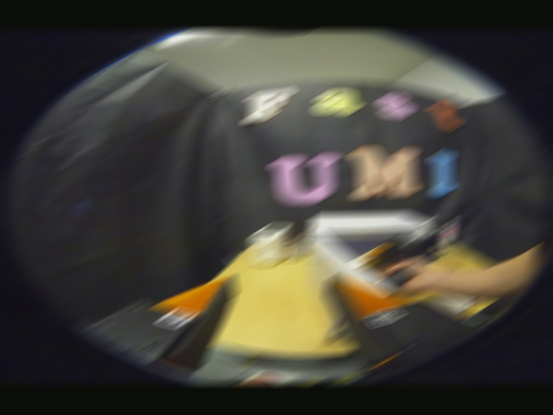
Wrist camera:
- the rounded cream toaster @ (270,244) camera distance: 73.5 cm
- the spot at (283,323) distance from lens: 39.0 cm
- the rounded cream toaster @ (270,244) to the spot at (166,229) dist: 45.5 cm
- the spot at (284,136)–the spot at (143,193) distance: 71.2 cm
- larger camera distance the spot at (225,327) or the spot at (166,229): The spot at (166,229)
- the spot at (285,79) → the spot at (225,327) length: 130.1 cm
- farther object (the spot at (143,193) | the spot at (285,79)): The spot at (285,79)
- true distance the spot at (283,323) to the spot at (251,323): 8.7 cm
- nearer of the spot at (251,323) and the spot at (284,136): The spot at (251,323)
